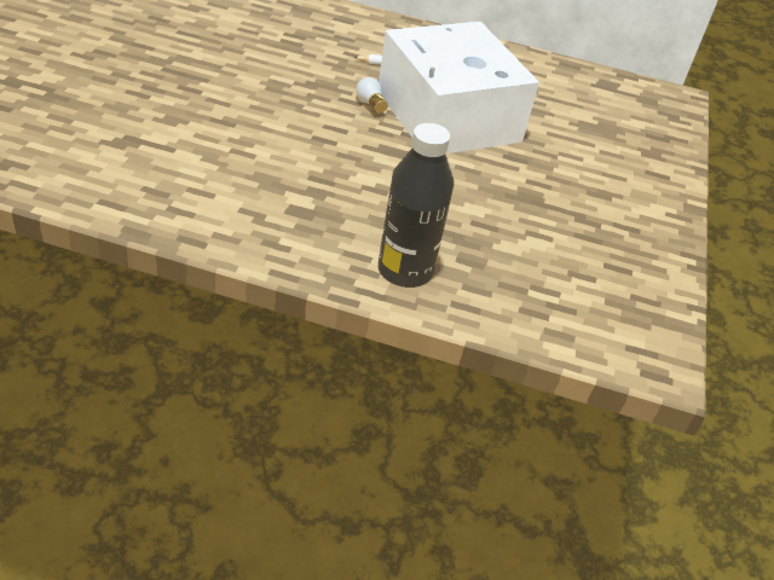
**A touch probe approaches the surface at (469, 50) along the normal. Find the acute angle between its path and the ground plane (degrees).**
90°.

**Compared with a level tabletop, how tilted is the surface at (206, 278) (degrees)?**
90°.

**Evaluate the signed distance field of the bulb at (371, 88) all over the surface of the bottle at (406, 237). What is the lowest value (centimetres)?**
22.1cm.

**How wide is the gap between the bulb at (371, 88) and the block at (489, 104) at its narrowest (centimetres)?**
0.6cm.

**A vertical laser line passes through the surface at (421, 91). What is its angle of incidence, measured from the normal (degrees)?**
90°.

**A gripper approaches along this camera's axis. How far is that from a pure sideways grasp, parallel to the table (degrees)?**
44°.

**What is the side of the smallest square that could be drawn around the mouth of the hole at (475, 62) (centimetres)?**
2.6cm.

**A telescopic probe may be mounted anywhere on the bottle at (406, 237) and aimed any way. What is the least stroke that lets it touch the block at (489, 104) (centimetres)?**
15.7cm.

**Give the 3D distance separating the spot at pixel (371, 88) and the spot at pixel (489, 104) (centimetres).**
14.2cm.

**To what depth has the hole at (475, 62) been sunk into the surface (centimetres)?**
1.3cm.

